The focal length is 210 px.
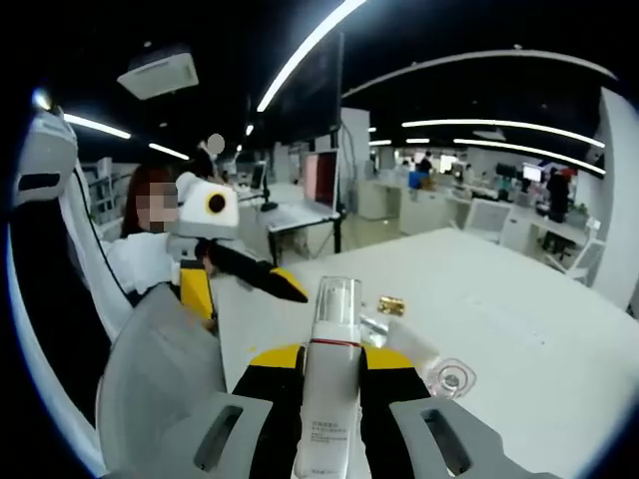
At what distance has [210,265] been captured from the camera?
228mm

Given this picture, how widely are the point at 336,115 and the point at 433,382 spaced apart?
2.049 feet

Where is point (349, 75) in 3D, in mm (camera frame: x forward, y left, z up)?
(2776, -299, 3050)

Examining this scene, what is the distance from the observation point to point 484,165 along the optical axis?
11.902 ft

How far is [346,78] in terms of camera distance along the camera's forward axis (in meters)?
2.905

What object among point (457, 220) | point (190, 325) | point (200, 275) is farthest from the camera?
point (457, 220)

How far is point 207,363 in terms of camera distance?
0.298 m

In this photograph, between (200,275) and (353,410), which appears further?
(200,275)

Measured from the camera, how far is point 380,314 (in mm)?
461

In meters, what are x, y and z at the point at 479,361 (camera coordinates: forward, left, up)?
(0.291, -0.283, -0.218)

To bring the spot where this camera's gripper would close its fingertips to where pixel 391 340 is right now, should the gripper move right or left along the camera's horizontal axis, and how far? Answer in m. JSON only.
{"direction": "right", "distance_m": 0.044}

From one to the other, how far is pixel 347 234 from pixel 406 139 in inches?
132.51

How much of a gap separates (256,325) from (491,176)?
203.27 inches

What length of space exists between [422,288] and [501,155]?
485.4 centimetres

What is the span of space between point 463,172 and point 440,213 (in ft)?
8.183

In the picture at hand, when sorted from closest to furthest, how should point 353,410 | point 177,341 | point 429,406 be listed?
point 429,406, point 353,410, point 177,341

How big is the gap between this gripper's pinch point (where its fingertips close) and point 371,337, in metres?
0.300

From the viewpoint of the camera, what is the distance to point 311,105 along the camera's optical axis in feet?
2.034

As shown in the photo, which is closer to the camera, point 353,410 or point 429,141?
point 353,410

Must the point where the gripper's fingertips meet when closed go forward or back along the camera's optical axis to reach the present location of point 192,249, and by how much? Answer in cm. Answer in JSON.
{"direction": "forward", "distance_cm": 7.2}

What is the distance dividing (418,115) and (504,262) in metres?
4.952

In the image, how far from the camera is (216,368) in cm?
30.9

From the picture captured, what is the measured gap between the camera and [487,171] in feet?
11.792

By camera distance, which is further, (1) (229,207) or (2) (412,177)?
(2) (412,177)

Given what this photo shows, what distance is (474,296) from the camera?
0.487 meters

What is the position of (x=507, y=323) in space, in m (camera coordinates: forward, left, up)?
(0.365, -0.433, -0.186)

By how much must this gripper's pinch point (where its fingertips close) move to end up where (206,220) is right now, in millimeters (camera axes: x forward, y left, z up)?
(76, 152, 87)
